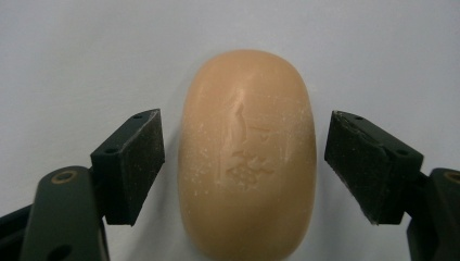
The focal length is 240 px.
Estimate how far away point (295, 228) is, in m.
0.09
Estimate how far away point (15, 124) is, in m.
0.12
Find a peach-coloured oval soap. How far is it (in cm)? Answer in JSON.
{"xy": [246, 156], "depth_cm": 8.1}
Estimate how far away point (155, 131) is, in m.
0.09
